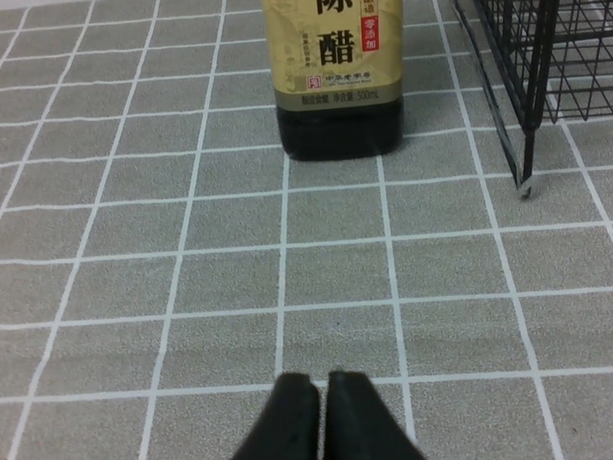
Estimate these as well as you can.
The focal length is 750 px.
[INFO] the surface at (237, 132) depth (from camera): 40 cm
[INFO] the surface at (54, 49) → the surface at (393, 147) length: 24 cm
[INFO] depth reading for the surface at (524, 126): 32 cm
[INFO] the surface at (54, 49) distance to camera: 48 cm
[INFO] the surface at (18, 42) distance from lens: 49 cm
